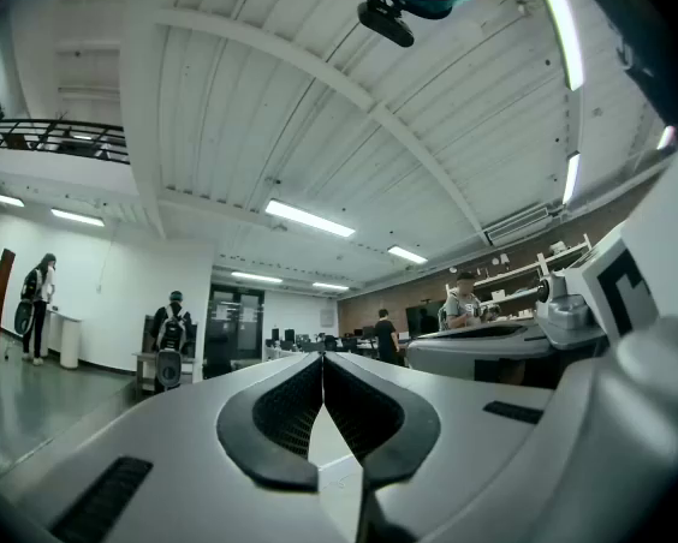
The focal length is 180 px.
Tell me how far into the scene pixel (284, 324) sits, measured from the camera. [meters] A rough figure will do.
5.24 meters
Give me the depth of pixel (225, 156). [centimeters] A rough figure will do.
150 centimeters
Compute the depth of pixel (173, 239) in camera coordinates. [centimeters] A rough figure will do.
254 centimeters
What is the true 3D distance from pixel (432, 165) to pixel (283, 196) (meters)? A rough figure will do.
1.80 meters
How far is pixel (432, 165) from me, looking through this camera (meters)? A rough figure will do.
1.65 meters
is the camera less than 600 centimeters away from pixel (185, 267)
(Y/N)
Y
